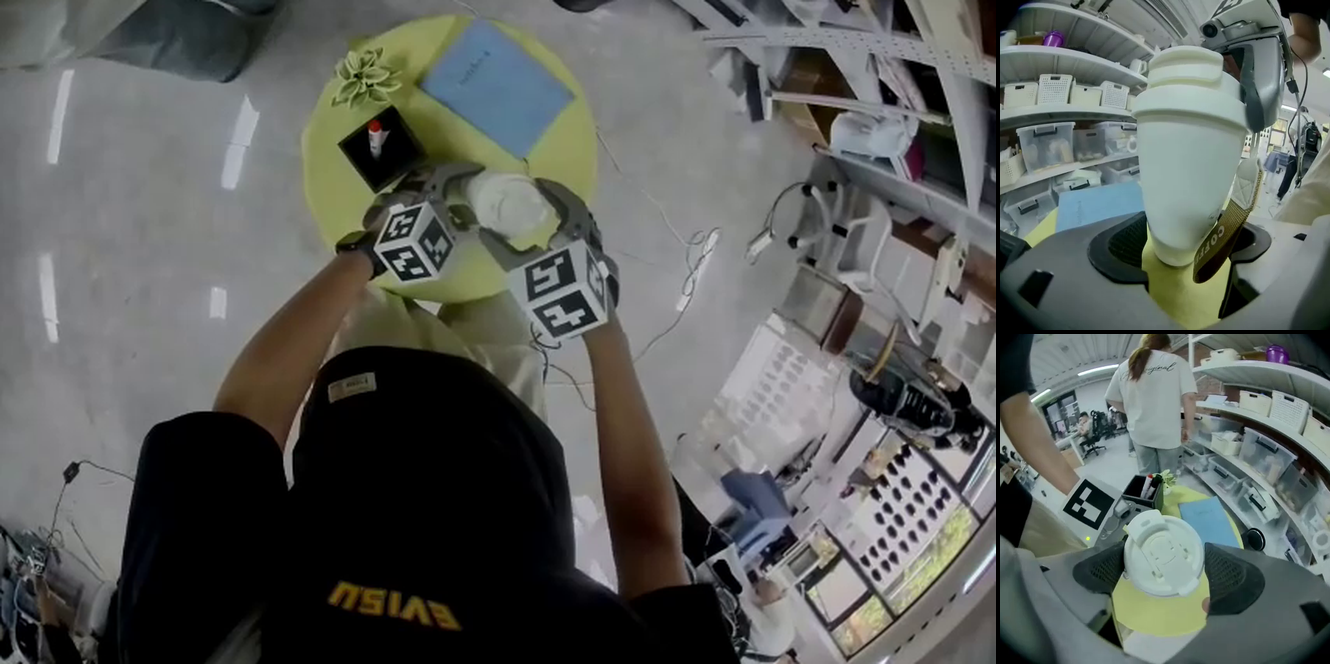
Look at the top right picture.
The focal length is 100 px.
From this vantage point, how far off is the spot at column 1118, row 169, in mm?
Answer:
It's 1070 millimeters away.
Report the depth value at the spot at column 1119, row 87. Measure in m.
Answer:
I'd estimate 0.734 meters.
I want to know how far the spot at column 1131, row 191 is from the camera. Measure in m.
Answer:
About 0.257 meters from the camera.
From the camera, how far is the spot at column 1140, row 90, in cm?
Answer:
Roughly 117.5 centimeters.
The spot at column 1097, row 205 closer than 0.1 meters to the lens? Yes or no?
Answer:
no
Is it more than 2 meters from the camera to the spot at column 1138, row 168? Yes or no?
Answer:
no
